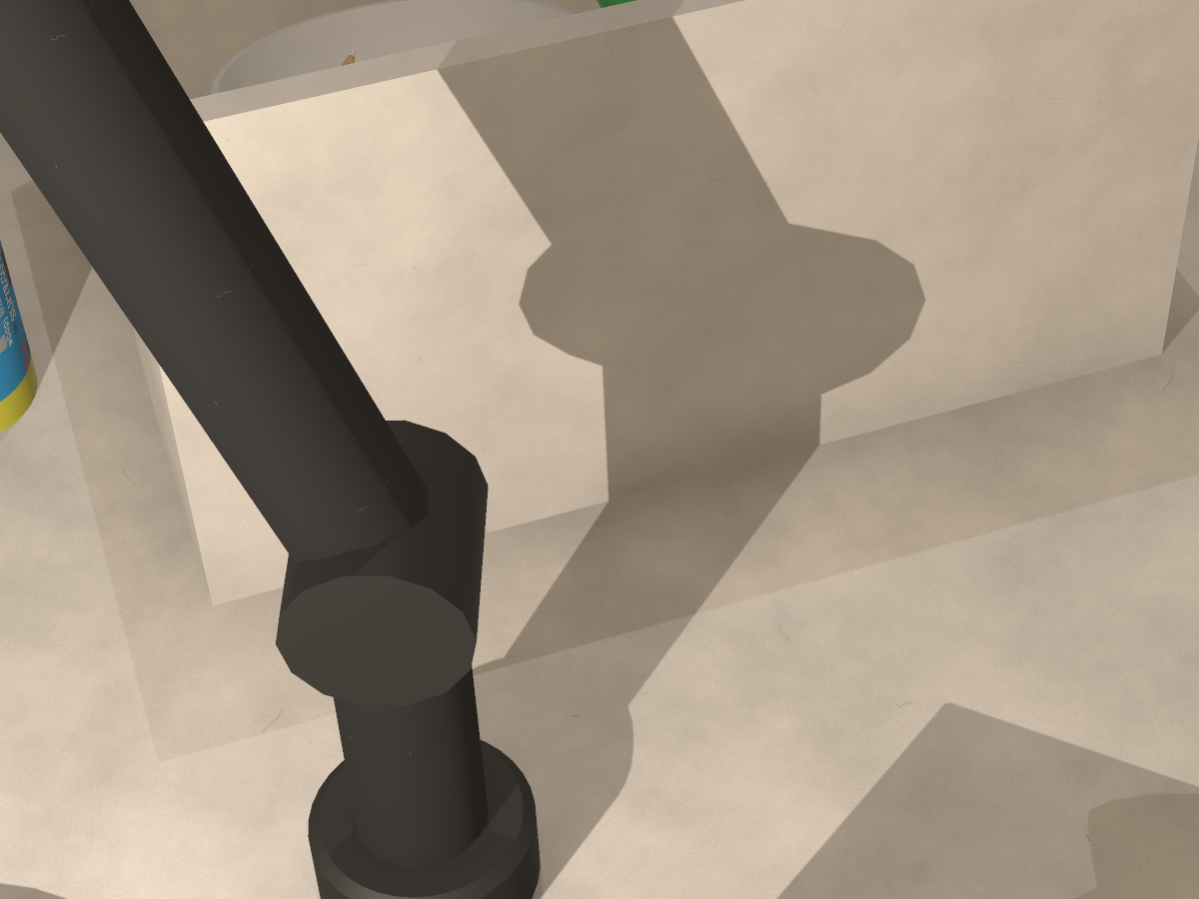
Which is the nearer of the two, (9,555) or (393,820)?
(393,820)

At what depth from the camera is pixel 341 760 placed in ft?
2.856

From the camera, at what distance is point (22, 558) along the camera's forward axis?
3.107 ft

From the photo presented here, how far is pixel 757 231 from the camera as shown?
88.7cm

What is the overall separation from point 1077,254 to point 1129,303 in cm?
4.3

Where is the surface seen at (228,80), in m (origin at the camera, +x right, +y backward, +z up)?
(-0.156, -1.024, 0.155)

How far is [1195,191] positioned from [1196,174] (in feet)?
0.040

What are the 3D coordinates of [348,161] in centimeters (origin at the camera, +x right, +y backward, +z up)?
(-8.3, -80.6, 9.5)

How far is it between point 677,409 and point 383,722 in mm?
238

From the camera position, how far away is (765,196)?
877mm

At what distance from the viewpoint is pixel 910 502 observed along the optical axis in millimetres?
951

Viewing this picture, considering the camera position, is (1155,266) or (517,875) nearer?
(517,875)

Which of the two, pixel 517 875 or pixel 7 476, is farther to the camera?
pixel 7 476

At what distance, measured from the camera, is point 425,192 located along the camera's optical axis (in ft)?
2.708

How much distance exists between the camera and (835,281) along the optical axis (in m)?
0.917

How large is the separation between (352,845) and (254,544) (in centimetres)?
15.3

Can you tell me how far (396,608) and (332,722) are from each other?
0.667 ft

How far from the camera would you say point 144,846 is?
847 millimetres

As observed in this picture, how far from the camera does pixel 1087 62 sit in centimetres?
88.4

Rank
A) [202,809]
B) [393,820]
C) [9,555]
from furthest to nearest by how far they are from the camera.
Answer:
1. [9,555]
2. [202,809]
3. [393,820]

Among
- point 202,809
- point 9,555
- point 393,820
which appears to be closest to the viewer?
point 393,820

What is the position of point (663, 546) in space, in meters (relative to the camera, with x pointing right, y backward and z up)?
(0.025, -0.939, -0.038)

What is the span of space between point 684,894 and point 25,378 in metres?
0.365
